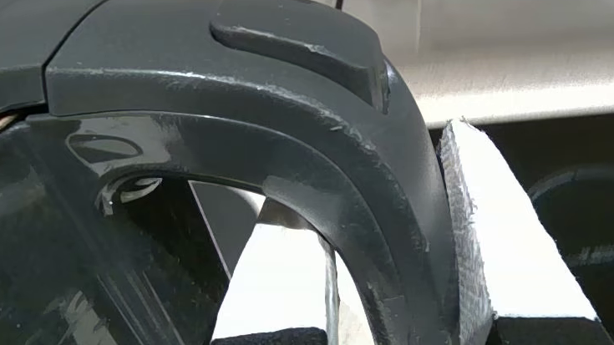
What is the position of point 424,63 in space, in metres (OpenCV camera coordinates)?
(0.129, -0.119, 0.594)

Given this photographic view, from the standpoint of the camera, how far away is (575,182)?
0.493 meters

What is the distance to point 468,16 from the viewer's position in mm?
561

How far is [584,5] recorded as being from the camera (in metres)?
0.561

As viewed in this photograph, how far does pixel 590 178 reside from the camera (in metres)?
0.495

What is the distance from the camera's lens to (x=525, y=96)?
23.12 inches

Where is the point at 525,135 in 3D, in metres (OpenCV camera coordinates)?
(0.220, -0.037, 0.541)

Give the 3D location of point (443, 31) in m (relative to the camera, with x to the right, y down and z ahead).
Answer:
(0.143, -0.149, 0.571)

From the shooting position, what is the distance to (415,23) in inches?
22.16

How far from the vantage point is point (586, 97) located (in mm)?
579

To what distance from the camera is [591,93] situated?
1.911 feet

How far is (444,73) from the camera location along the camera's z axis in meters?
0.595
